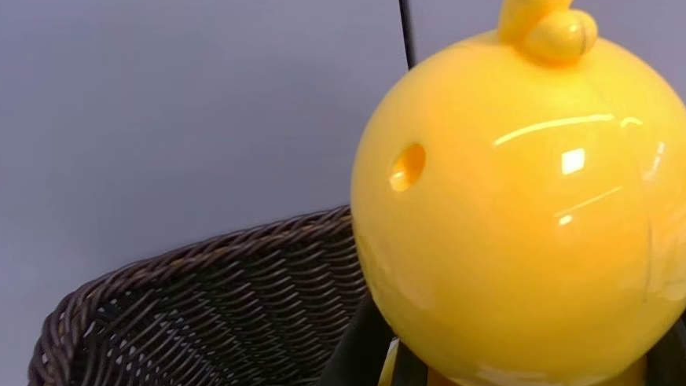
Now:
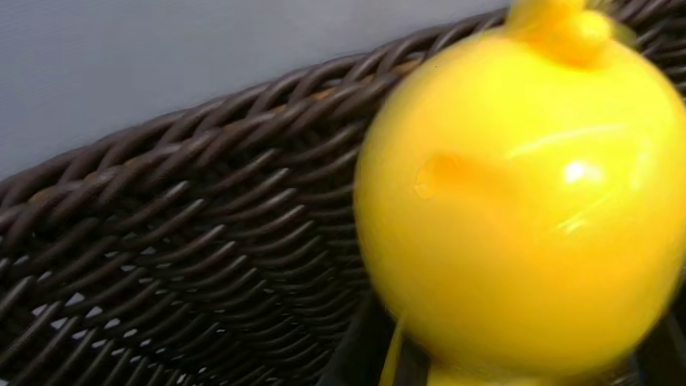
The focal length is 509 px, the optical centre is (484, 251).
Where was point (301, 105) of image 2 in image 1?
[295, 232]
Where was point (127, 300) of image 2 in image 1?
[196, 316]
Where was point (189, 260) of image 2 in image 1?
[231, 298]
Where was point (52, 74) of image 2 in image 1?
[195, 214]
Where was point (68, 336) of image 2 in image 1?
[166, 331]
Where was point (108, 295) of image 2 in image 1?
[189, 312]
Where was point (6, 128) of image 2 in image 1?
[170, 233]
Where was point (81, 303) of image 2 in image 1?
[176, 314]
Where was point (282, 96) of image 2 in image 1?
[287, 227]
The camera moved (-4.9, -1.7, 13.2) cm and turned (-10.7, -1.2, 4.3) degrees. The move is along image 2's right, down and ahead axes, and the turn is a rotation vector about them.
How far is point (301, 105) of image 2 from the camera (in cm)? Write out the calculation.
Match in image 1: (295, 232)
Lens distortion: small
With the camera's turn undone = (295, 232) rotated by (10.7, 1.2, -4.3) degrees = (299, 150)
Parallax in y = 150 - 105 = 45 px
Pixels from centre = 150 - 251 = -101 px
Depth = (focal length * move down - pixels from centre * move ahead) / parallax = (509 * (-1.7) - (-101) * 13.2) / 45 = (-865.3 - (-1333.2)) / 45 = 467.9 / 45 = 10.4 cm
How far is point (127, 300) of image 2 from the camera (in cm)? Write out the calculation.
Match in image 1: (196, 316)
Lens distortion: small
With the camera's turn undone = (196, 316) rotated by (10.7, 1.2, -4.3) degrees = (215, 241)
Parallax in x = 215 - 127 = 88 px
Pixels from centre = 215 - 484 = -269 px
Depth = (focal length * move right - pixels from centre * move ahead) / parallax = (509 * (-4.9) - (-269) * 13.2) / 88 = (-2494.1 - (-3550.8)) / 88 = 1056.7 / 88 = 12.0 cm
